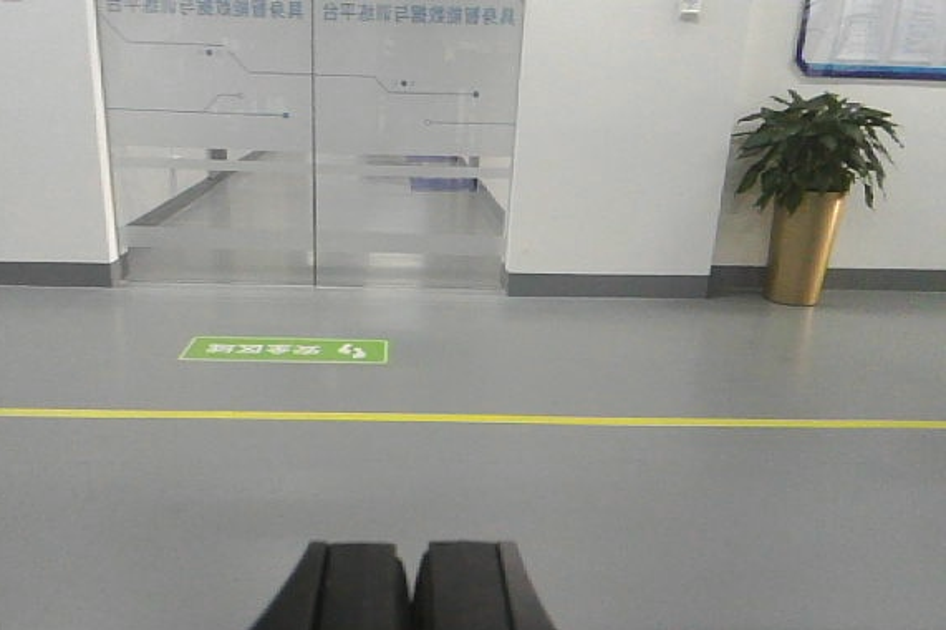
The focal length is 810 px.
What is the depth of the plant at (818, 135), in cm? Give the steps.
Physical size ≈ 43.6 cm
Edges: (817, 97), (820, 193)
Size in the image = √((820 - 817)² + (193 - 97)²) = 96 px
Distance = focal length × physical size / size in the image = 810 × 43.6 / 96 = 367.9 cm
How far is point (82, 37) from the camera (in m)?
3.60
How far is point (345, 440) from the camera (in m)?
2.35
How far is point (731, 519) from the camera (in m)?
1.97
